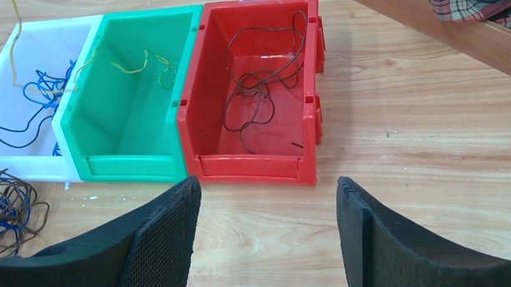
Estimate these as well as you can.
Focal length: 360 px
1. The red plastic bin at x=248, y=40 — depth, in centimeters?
40.3 cm, roughly.
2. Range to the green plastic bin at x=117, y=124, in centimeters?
Roughly 40.9 cm from the viewpoint.
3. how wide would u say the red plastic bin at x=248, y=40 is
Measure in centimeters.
12.0 cm
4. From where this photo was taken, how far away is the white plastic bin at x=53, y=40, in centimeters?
Roughly 43.4 cm from the viewpoint.
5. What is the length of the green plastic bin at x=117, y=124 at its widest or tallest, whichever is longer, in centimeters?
I make the green plastic bin at x=117, y=124 about 18.2 cm.
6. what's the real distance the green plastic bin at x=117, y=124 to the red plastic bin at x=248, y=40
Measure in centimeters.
The distance is about 17.6 cm.
